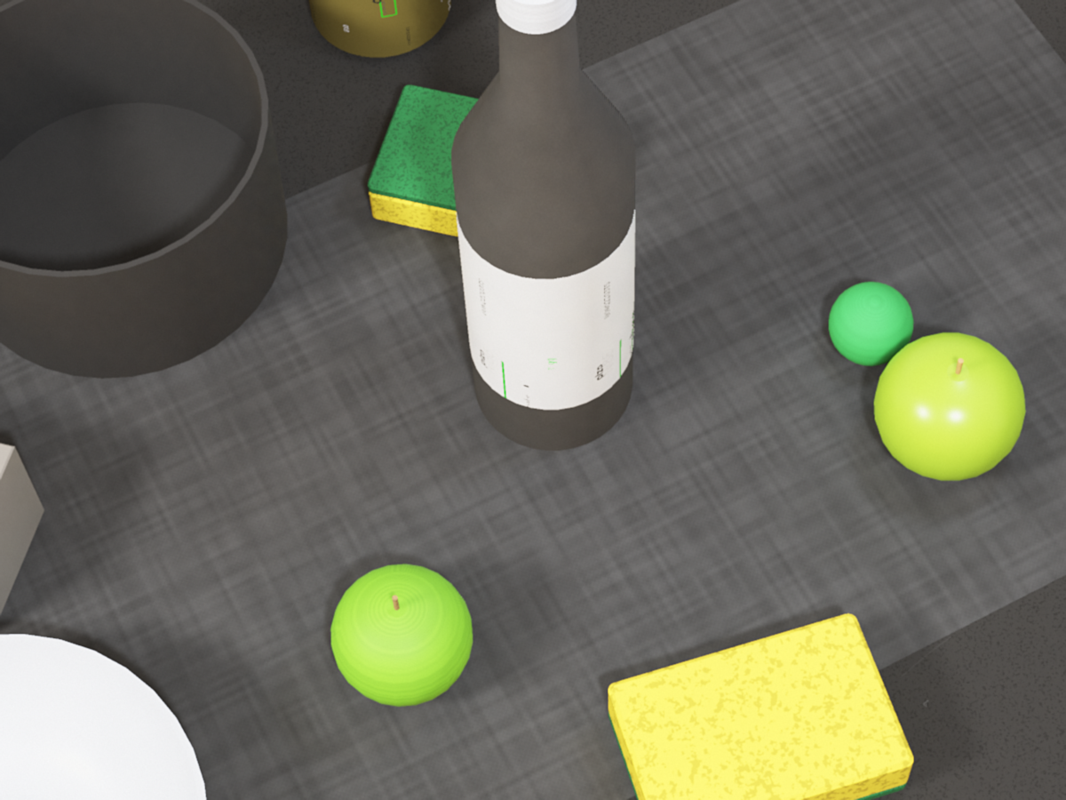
Check whether the bottle at column 546, row 237 lies at a greater depth than the ball at column 871, row 324. Yes or no? -> No
Estimate the real-world distance between the sponge at column 765, row 722 and the bottle at column 546, row 237. A rough figure will do. Don't use digits. -> Twenty-three centimetres
How far away from the viewer does the sponge at column 765, row 722 sit? A rough figure will do. Don't use digits. -> One hundred one centimetres
